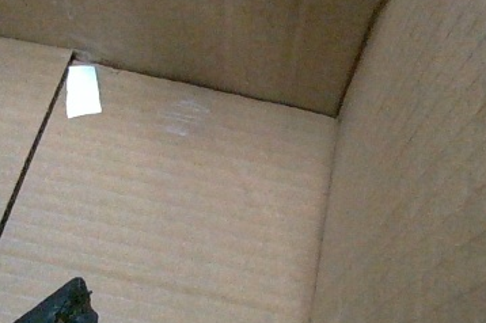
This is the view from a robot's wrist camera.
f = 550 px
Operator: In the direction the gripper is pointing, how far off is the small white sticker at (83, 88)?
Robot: 7.5 in
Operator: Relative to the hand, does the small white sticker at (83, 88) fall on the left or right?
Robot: left
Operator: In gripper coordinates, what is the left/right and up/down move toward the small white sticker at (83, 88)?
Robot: left: 4.2 in and down: 1.3 in
